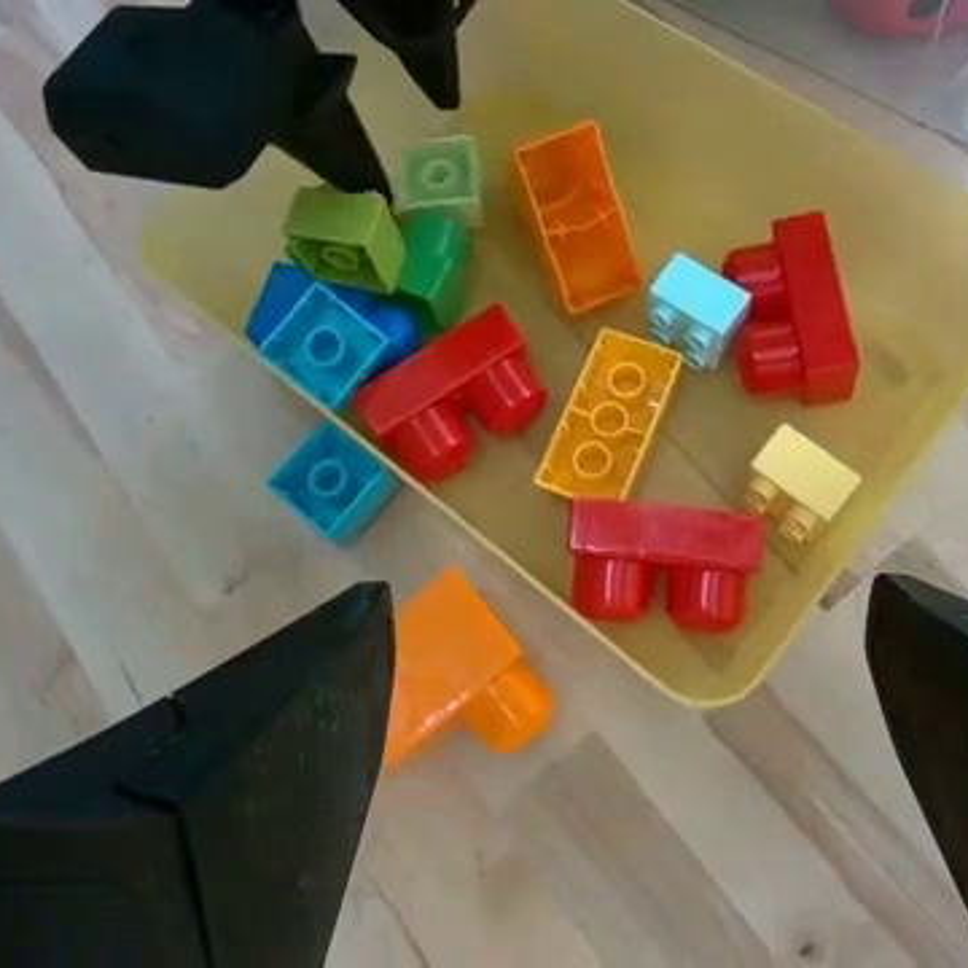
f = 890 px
In this image, is the blue block located at [332, 485] narrower than 2 centimeters?
(A) No
(B) Yes
A

Estimate depth: the blue block located at [332, 485].
(A) 49.0 centimeters
(B) 31.9 centimeters
B

How far from the camera would you say the orange block located at [461, 670] is?
(A) 45.2 centimeters
(B) 28.0 centimeters
B

